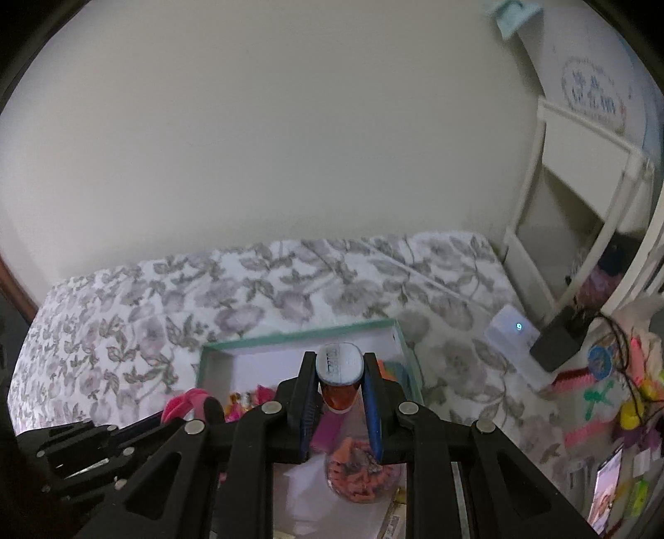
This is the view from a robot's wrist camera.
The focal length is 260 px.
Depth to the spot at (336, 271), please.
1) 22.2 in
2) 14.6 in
2) 14.6 in
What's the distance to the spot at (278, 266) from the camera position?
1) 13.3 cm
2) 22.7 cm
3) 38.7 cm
3) 38.7 cm
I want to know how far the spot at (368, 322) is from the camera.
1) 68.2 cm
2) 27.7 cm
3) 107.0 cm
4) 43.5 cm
2) 27.7 cm
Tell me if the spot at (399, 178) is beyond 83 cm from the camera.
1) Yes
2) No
2) No
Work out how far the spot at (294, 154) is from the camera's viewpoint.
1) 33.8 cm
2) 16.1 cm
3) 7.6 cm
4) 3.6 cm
1) 33.8 cm
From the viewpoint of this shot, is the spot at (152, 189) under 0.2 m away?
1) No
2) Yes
1) No
